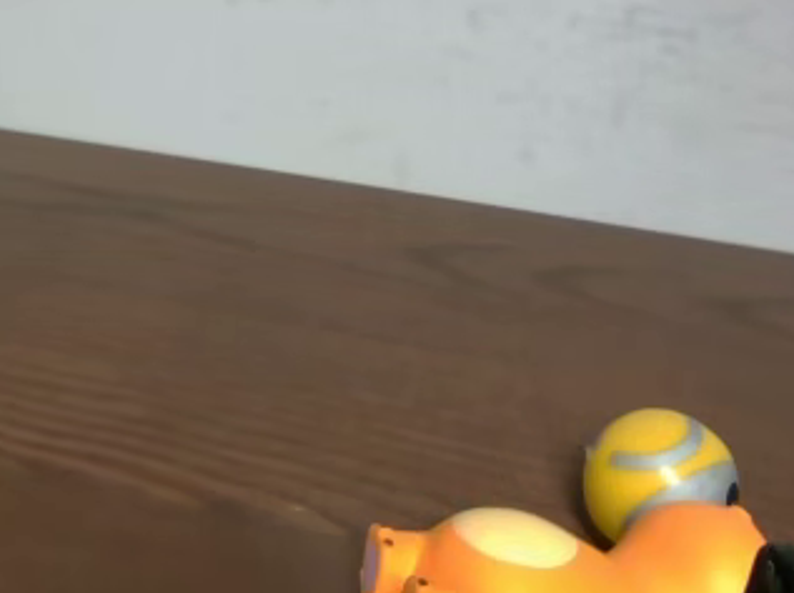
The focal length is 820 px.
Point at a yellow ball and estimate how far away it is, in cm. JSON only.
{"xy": [662, 461], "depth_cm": 30.0}
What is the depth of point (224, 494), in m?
0.337
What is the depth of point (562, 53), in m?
0.542
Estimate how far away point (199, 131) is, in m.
0.615
